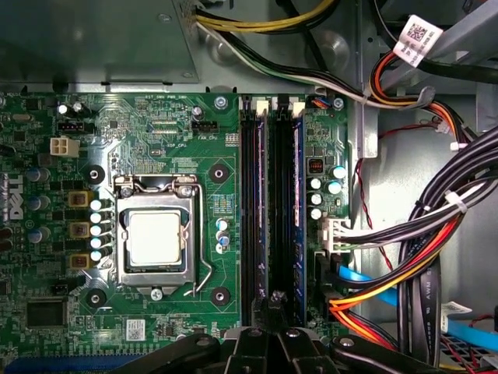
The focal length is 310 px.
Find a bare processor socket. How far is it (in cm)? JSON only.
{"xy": [155, 238], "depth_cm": 18.1}
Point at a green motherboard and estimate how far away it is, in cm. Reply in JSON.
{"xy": [180, 132], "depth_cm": 18.8}
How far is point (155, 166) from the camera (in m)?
0.187
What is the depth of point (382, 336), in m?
0.151
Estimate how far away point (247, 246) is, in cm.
18.7
